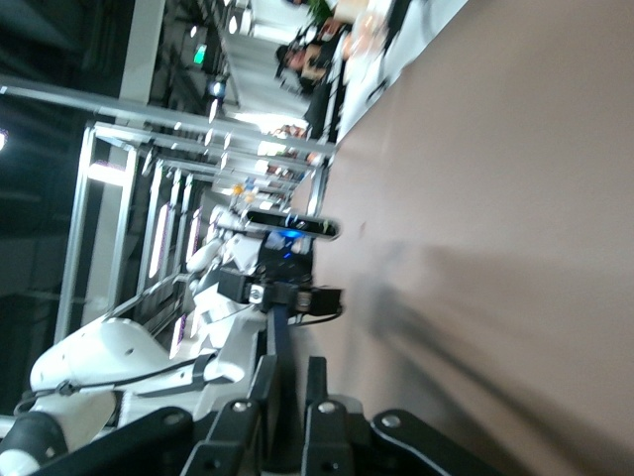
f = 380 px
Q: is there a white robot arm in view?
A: Yes, there's a white robot arm on the left side of the photo.
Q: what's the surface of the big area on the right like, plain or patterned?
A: plain, with blurry shadows
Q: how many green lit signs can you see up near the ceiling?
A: There is one green lit sign.
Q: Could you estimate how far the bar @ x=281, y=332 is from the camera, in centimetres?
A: 20.0
